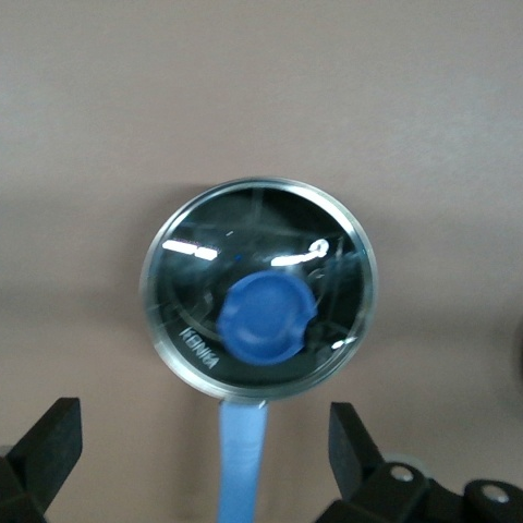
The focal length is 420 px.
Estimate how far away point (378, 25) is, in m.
0.352
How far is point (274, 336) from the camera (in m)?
0.264
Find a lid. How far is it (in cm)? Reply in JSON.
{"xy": [258, 275], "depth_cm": 25.9}
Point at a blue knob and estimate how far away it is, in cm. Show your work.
Position in the image: (268, 309)
Opposite edges: (248, 362), (284, 272)
Span in the image = sqrt((284 - 248)**2 + (362 - 272)**2) = 97 px
Actual span ~ 6.0 cm
Distance from the camera = focal length * actual span / span in the image = 420 * 6.0 / 97 = 26.0 cm
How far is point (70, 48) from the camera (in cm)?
34.6
